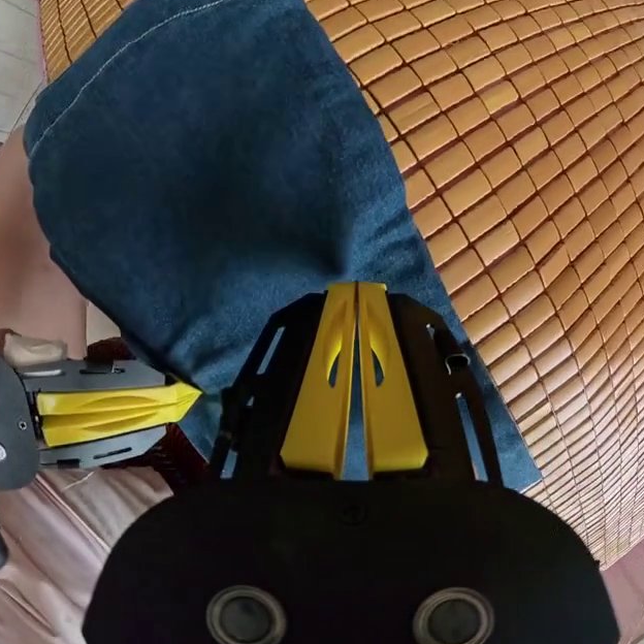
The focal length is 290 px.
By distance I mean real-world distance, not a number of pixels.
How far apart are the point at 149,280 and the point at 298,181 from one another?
141 millimetres

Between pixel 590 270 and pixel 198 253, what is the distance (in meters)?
0.346

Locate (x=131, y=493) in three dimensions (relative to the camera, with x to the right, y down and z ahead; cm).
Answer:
(-24.7, 22.5, 29.6)

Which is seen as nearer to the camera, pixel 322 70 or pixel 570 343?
pixel 322 70

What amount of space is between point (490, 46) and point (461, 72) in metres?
0.047

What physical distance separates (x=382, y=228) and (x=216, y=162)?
5.02 inches

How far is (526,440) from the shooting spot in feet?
0.813

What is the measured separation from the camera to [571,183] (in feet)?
0.581

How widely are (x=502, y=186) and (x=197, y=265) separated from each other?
247mm

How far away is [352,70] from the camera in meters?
0.165

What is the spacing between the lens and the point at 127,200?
185 mm

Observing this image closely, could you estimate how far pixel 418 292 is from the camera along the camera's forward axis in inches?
7.84

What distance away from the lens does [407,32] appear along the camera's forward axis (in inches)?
5.93

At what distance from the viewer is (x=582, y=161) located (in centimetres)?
16.7

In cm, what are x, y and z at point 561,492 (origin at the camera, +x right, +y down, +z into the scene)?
(31.8, 25.4, 27.5)

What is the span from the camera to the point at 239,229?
0.191 metres

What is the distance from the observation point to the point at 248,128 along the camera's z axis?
167mm

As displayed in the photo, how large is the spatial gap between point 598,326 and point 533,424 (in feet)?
0.402

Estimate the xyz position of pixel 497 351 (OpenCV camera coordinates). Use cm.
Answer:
(15.2, 3.0, 22.2)

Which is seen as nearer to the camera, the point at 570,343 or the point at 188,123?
the point at 188,123
